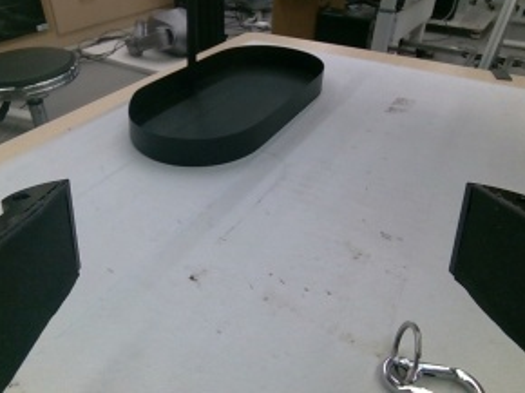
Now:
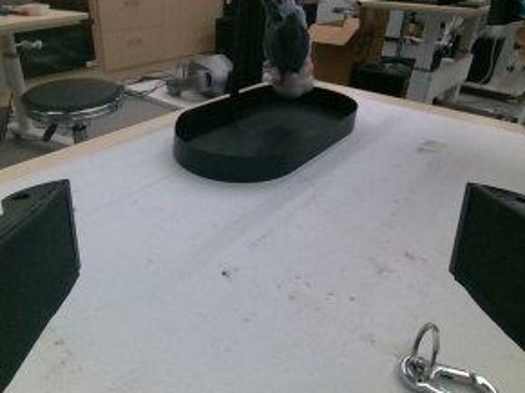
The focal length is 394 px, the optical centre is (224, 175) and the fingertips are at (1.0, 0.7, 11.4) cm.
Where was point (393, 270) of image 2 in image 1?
[369, 255]
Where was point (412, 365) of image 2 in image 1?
[393, 366]
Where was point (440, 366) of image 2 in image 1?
[422, 364]
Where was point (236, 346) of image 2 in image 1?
[209, 364]
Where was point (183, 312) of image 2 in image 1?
[150, 329]
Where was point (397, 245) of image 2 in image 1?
[372, 224]
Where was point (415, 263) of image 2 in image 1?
[391, 244]
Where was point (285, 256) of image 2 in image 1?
[256, 249]
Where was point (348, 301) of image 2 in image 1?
[324, 296]
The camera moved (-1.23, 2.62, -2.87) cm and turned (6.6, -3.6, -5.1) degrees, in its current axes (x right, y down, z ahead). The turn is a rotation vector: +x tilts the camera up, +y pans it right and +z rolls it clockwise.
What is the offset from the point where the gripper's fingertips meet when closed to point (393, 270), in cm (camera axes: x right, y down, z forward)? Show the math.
In image 1: (369, 255)
Lens distortion: small
Corrected for the turn = (369, 255) rotated by (-6.6, 3.6, 5.1) degrees = (393, 321)
Shift in y = 321 - 270 = 51 px
Pixels from centre = 321 - 175 = 146 px
Depth = (focal length * move down - pixels from centre * move ahead) / shift = (394 * 2.62 - 146 * (-2.87)) / 51 = (1032.28 - (-419.02)) / 51 = 1451.3 / 51 = 28.5 cm
Right of the camera = (x - centre x) * depth / focal length = (393 - 224) * 28.5 / 394 = 12.2 cm
Down from the camera = (y - centre y) * depth / focal length = (270 - 175) * 28.5 / 394 = 6.9 cm
Offset = (right, down, depth) - fingertips = (12.2, 6.9, 28.5) - (1.0, 0.7, 11.4) = (11.2, 6.2, 17.1) cm
Would the fingertips close on that exact spot? no
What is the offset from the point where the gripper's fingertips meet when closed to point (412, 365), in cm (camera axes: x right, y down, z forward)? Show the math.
In image 1: (393, 366)
Lens distortion: small
Corrected for the turn = (393, 366) rotated by (-6.6, 3.6, 5.1) degrees = (415, 450)
Shift in y = 450 - 365 = 85 px
Pixels from centre = 450 - 175 = 275 px
Depth = (focal length * move down - pixels from centre * move ahead) / shift = (394 * 2.62 - 275 * (-2.87)) / 85 = (1032.28 - (-789.25)) / 85 = 1821.53 / 85 = 21.4 cm
Right of the camera = (x - centre x) * depth / focal length = (412 - 224) * 21.4 / 394 = 10.2 cm
Down from the camera = (y - centre y) * depth / focal length = (365 - 175) * 21.4 / 394 = 10.3 cm
Offset = (right, down, depth) - fingertips = (10.2, 10.3, 21.4) - (1.0, 0.7, 11.4) = (9.2, 9.6, 10.0) cm
Would the fingertips close on that exact spot? no
